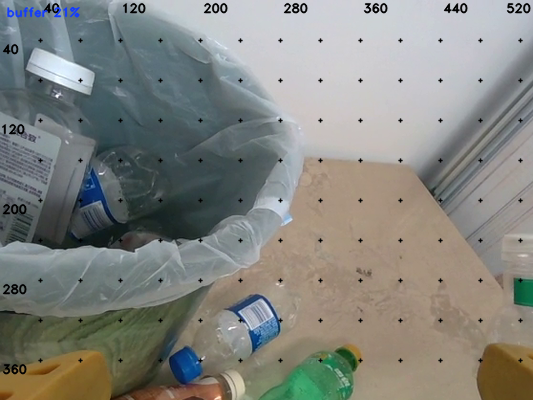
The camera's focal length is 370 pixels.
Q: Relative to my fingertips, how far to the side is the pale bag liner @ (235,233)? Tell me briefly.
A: 2.6 cm to the left, approximately.
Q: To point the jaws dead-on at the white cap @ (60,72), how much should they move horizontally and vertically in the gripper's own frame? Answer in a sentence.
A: Move 15.5 cm to the left and 5.7 cm up to align with the white cap @ (60,72).
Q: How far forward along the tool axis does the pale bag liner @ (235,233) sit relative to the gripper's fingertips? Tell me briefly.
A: Looks like 8.7 cm.
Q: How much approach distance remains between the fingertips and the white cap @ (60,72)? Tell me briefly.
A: Around 20.0 cm to go.
